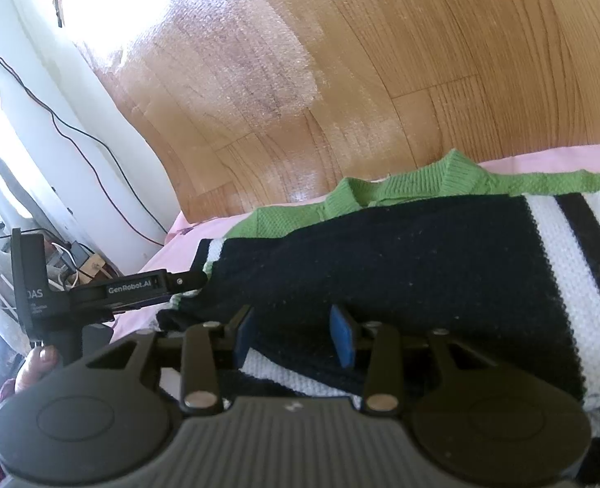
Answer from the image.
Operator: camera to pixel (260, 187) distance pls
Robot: 0.37 m
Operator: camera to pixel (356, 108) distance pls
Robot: 0.23 m
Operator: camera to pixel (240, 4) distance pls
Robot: 0.20 m
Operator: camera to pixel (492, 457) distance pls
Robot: 0.04 m
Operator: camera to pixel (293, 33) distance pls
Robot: 0.21 m
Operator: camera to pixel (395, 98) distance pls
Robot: 0.21 m
